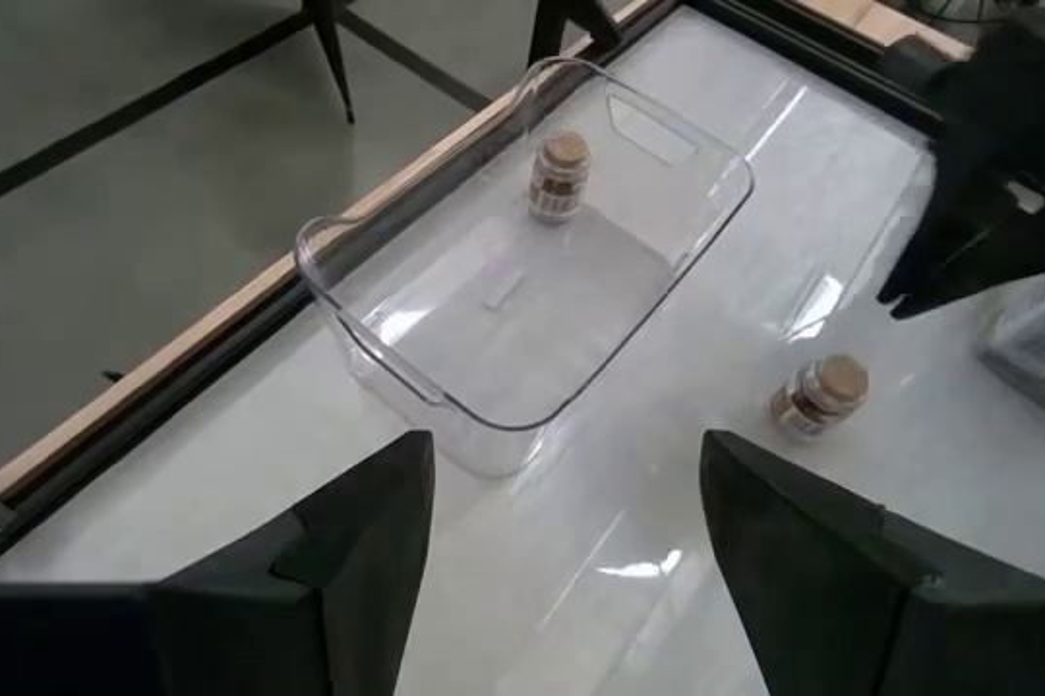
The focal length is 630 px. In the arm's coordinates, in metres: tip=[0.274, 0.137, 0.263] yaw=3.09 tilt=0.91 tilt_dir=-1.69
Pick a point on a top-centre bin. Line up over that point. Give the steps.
Top-centre bin: at (533, 290)
Going straight down, the gripper lands at: (499, 655)
Error right in the image ≈ 0.022 m
Error up in the image ≈ 0.243 m
Image right, in the arm's axes = (cos(yaw), sin(yaw)) = (cos(3.09), sin(3.09)) = (-0.999, 0.052)
Image up, in the arm's axes = (-sin(yaw), cos(yaw)) = (-0.052, -0.999)
Move = error right × image right + error up × image up = 0.022 × (-0.999, 0.052) + 0.243 × (-0.052, -0.999) = (-0.035, -0.242) m
Goal = tip + move = (0.274, 0.137) + (-0.035, -0.242) = (0.239, -0.105) m
Length of the move = √((-0.035)² + (-0.242)²) = 0.245 m
Lined up before the move (within 0.02 m)? 0.245 ≥ 0.02, so no
